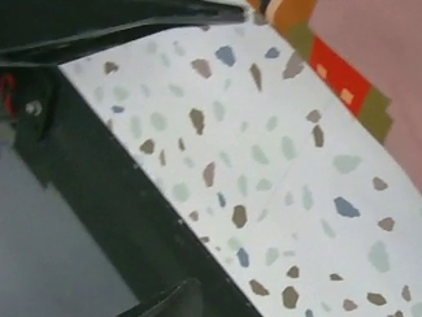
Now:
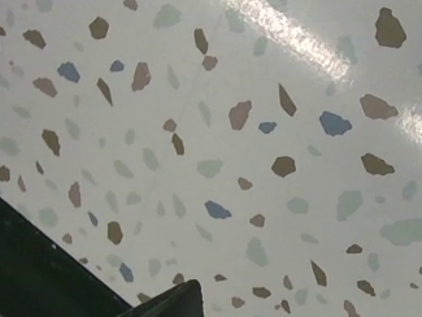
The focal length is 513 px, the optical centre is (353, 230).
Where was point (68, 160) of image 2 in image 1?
[209, 140]
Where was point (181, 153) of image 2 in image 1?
[319, 146]
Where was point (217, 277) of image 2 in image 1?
[333, 276]
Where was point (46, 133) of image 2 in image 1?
[194, 112]
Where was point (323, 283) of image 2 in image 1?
out of view
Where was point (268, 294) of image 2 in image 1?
[383, 302]
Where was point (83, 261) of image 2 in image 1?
[204, 240]
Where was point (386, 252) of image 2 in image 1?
out of view
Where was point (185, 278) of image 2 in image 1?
[300, 272]
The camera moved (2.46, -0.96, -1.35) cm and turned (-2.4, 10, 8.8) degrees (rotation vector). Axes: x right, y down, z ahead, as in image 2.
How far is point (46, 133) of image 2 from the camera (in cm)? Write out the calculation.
Same point in image 1: (194, 112)
Lens distortion: too large to triangulate
Depth by eye ≈ 36.0 cm
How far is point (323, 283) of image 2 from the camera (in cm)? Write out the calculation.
Same point in image 1: out of view, so can't triangulate
Depth by eye ≈ 31.9 cm
